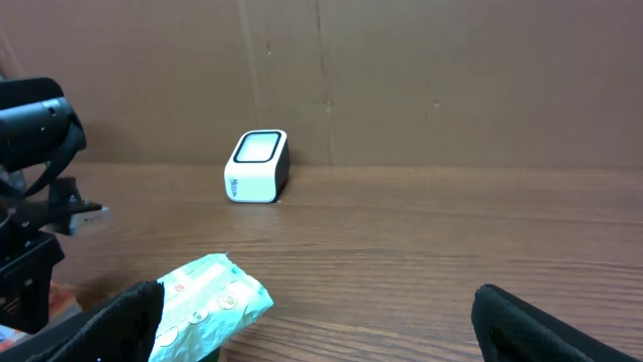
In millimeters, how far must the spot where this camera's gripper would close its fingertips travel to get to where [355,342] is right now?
225

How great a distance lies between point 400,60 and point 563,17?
22.8 centimetres

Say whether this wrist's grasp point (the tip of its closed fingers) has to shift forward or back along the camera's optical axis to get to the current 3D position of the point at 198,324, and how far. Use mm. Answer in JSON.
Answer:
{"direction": "forward", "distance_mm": 110}

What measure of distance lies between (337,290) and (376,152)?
13.02 inches

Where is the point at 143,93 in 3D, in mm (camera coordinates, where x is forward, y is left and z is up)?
(707, 383, 189)

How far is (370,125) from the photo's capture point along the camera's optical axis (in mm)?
598

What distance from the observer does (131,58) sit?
677 mm

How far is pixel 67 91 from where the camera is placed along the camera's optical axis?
30.09 inches

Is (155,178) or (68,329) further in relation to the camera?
(155,178)

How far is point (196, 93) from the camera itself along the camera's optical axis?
670mm

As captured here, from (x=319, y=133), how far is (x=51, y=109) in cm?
43.1

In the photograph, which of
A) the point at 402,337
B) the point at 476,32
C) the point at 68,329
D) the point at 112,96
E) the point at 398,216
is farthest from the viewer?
the point at 112,96

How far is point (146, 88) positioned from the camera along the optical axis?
699mm

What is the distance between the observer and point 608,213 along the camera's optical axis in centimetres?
41.6

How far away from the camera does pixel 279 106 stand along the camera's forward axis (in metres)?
0.63

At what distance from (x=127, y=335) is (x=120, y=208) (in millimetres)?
584

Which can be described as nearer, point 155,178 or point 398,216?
point 398,216

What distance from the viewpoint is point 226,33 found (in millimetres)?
597

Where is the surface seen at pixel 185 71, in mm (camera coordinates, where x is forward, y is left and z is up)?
(655, 269, 217)

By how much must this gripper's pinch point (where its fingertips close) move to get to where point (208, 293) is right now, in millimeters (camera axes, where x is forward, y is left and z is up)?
(126, 75, -42)

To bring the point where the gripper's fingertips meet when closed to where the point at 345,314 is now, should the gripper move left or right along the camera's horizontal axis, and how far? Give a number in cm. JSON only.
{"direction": "right", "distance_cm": 2.6}

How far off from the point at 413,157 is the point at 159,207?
18.12 inches

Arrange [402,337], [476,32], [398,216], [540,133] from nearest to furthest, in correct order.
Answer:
[402,337], [398,216], [476,32], [540,133]

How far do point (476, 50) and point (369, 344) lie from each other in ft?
1.49

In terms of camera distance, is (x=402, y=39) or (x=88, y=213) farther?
(x=402, y=39)

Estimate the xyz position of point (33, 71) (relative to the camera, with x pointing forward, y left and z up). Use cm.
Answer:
(76.2, 67.2, 25.4)

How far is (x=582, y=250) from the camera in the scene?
361 millimetres
